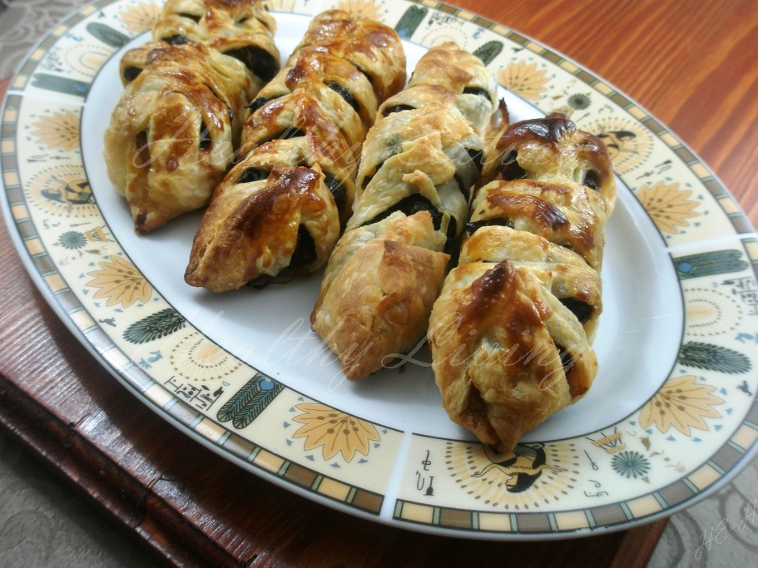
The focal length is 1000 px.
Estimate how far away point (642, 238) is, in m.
0.432
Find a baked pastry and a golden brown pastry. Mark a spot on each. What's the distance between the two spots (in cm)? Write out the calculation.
Baked pastry: pixel (525, 284), depth ≈ 34.0 cm
Golden brown pastry: pixel (405, 212), depth ≈ 39.4 cm
Difference across the image ≈ 4.6 cm
Depth difference = 39.4 − 34.0 = 5.4 cm
Straight-line distance = √(difference across the image² + depth difference²) = √(4.6² + 5.4²) = 7.1 cm
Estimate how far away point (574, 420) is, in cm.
36.1
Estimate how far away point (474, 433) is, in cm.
34.6
